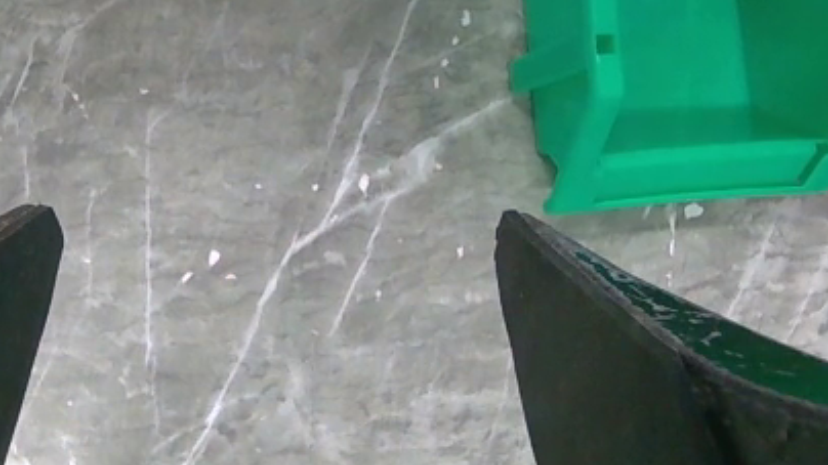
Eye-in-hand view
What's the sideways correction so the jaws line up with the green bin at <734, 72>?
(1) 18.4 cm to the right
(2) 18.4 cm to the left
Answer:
1
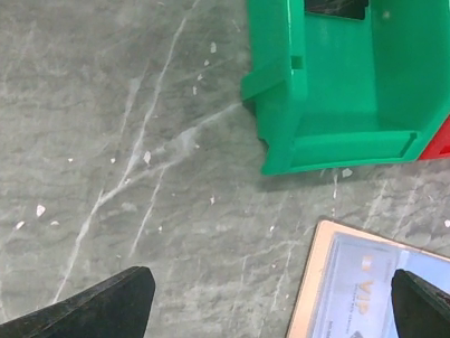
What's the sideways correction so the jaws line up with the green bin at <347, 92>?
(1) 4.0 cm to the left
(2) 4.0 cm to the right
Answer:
2
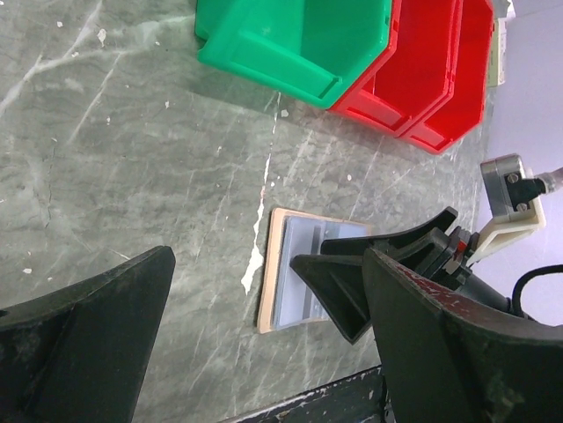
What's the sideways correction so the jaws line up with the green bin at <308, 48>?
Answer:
2.0 cm to the right
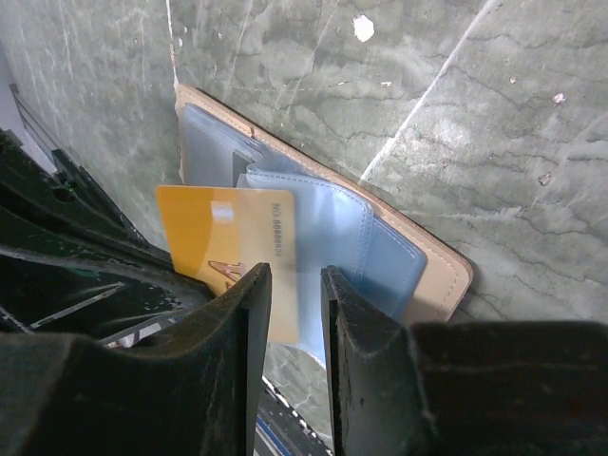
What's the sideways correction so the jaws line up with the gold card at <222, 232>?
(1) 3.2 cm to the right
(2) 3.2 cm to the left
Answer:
2
